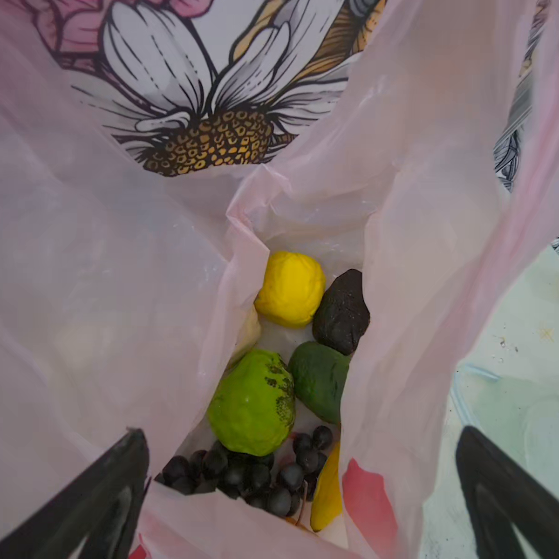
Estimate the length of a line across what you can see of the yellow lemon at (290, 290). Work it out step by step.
Actual size ≈ 6.9 cm
Edge pixels: (279, 325), (303, 255)
Apparent size = √((303 − 279)² + (325 − 255)²) = 74 px
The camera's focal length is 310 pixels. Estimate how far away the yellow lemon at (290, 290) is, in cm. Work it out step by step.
Depth = focal length × actual size / apparent size = 310 × 6.9 / 74 = 28.9 cm
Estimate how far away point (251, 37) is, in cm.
17.2
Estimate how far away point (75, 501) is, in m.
0.064
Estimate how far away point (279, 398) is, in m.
0.236
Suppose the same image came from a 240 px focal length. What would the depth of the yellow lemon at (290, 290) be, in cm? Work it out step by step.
Depth = focal length × actual size / apparent size = 240 × 6.9 / 74 = 22.4 cm
